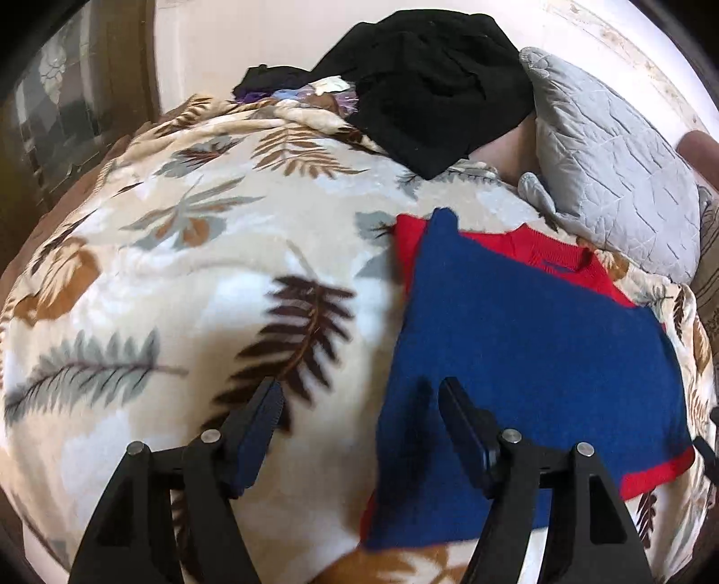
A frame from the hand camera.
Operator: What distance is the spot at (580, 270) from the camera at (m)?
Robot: About 0.258 m.
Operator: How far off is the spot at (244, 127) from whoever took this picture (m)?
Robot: About 0.354 m.
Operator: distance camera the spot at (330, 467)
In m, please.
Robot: About 0.128 m.
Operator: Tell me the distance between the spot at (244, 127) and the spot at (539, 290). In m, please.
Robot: About 0.469 m.
